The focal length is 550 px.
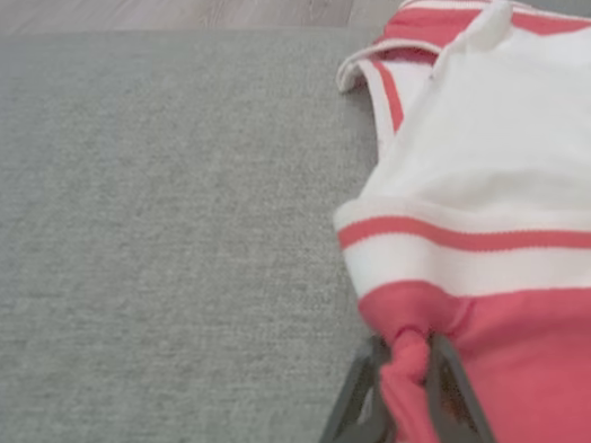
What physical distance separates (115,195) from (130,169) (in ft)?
0.039

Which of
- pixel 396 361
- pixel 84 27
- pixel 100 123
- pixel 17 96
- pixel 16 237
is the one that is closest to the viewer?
pixel 396 361

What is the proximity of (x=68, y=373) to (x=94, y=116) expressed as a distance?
10.7cm

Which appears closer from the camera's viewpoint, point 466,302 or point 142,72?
point 466,302

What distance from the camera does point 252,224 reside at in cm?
14.2

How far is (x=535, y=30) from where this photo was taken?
0.596ft

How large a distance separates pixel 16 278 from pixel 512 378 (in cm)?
11.5

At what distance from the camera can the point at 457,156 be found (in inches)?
4.97

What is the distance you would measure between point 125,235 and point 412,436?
98 mm

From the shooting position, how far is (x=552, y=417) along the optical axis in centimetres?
8.3

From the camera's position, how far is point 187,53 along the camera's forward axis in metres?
0.238

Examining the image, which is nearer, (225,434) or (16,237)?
(225,434)

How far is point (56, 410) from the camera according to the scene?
0.360 ft

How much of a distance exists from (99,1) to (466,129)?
1.241m

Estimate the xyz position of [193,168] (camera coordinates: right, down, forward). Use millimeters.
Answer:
(-27, -14, 165)

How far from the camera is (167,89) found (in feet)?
0.691

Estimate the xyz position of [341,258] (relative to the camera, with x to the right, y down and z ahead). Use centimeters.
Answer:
(1.0, 0.8, 12.7)

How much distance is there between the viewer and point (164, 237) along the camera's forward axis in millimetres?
144

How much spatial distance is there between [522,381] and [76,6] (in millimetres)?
1300

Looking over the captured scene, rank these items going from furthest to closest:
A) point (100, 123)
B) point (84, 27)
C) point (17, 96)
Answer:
point (84, 27) → point (17, 96) → point (100, 123)

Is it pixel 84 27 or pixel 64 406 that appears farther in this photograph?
pixel 84 27

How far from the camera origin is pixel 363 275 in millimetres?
103

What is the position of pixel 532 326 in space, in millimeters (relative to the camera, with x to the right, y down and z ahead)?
(44, 19, 95)
